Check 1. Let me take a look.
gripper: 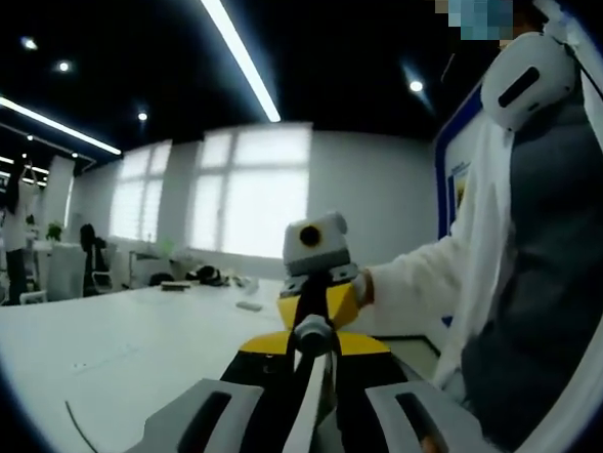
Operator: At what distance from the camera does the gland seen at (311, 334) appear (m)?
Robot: 0.11 m
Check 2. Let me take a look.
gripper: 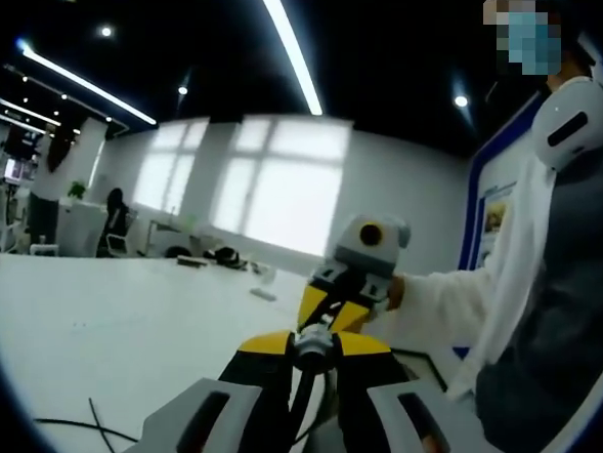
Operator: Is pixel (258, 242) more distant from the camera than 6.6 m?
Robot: no
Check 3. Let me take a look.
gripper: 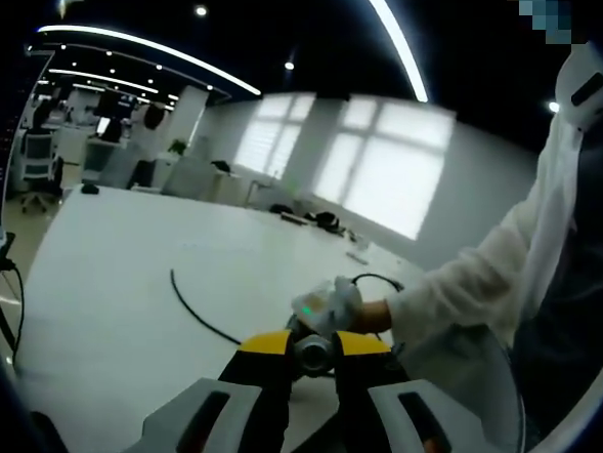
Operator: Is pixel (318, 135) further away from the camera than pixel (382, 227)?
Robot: yes
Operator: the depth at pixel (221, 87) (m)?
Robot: 4.19 m
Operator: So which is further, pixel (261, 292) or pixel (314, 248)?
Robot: pixel (314, 248)
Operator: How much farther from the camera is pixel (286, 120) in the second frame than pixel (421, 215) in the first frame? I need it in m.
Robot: 0.41 m
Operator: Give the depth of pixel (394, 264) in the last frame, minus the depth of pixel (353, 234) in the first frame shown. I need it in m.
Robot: -0.89 m
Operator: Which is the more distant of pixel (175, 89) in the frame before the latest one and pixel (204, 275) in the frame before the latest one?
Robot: pixel (175, 89) in the frame before the latest one
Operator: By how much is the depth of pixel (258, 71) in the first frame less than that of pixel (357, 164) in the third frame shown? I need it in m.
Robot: 1.21 m
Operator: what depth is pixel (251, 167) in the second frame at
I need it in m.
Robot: 2.77 m
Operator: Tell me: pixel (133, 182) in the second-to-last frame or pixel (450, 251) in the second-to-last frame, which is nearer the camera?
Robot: pixel (450, 251) in the second-to-last frame
